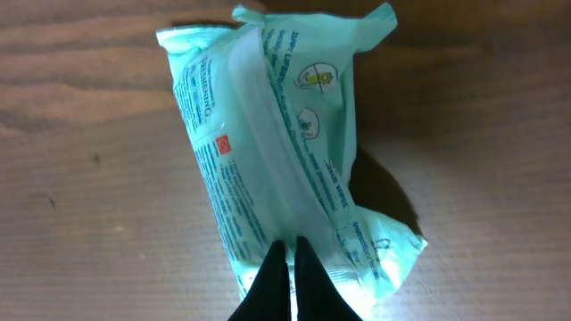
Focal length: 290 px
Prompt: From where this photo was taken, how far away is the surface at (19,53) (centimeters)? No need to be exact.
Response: 13 centimeters

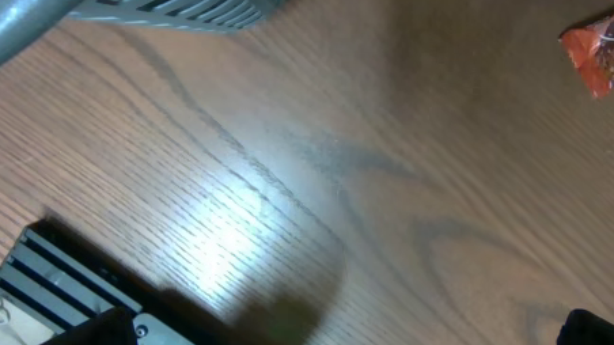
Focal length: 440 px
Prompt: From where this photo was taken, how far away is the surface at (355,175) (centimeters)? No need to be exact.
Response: 33 centimeters

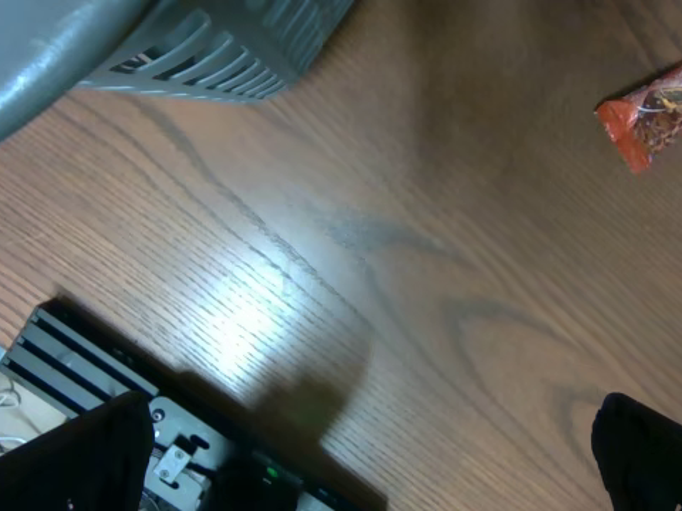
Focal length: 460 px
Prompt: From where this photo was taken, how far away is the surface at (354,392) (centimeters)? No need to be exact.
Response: 35 centimeters

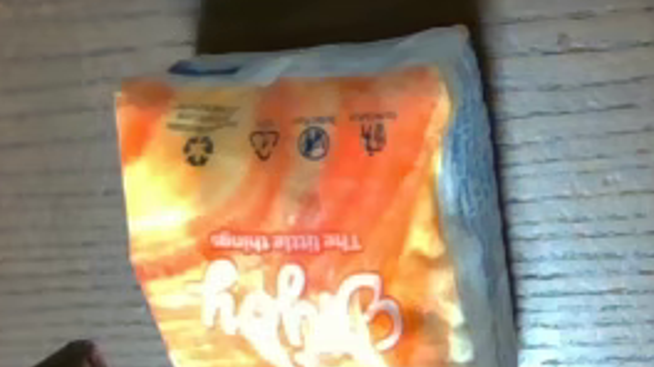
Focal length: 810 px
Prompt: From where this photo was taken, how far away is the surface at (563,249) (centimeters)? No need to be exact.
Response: 14 centimeters

